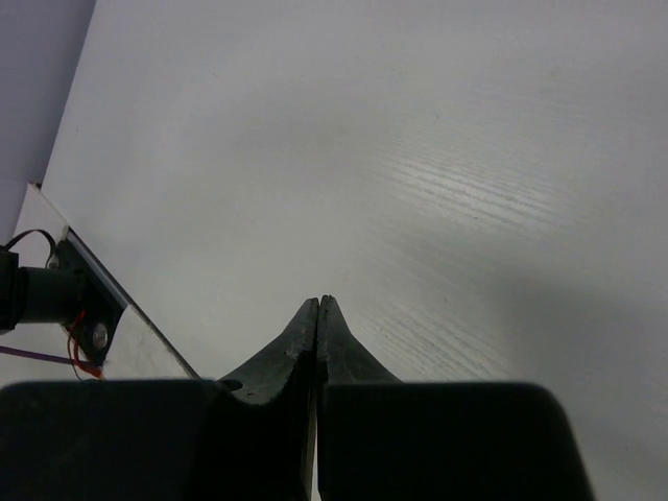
Give the depth of the spot at (640, 209) relative to the camera. Around 17.3 cm.
depth of the spot at (180, 225) The spot at (180, 225) sits about 38.2 cm away.
What is the depth value of the spot at (362, 21)? Looks like 27.8 cm.
quick check: the spot at (509, 240) or the spot at (161, 61) closer to cam? The nearer one is the spot at (509, 240).
how far away is the spot at (161, 61) from the spot at (362, 21) roughly 27.1 cm
